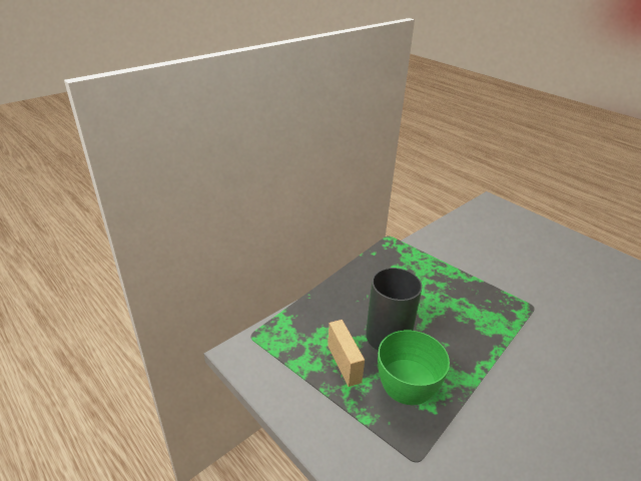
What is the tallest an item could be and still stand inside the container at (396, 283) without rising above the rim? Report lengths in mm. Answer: 123 mm
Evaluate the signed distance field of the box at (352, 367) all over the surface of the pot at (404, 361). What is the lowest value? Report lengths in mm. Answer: 21 mm
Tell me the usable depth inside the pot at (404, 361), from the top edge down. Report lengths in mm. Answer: 58 mm
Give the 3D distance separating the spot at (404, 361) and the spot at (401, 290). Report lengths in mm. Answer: 121 mm
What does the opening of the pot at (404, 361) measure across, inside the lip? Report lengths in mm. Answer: 106 mm
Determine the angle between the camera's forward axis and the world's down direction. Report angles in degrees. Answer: 54°
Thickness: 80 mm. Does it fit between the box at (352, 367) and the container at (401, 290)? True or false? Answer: False
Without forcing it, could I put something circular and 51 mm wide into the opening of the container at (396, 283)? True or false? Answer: True
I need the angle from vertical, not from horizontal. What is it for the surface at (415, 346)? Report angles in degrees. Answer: 10°
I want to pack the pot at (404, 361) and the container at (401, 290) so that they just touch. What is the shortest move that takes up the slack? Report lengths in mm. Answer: 9 mm
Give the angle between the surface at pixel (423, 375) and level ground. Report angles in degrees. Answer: 0°
